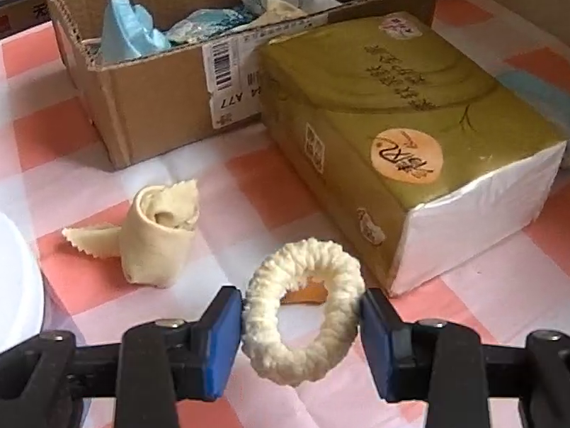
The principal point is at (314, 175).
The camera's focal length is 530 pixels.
Q: Give the position of the cream scrunchie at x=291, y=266 in the camera frame (x right, y down, z forward), in centimeters.
A: (-0.3, 2.7, 15.6)
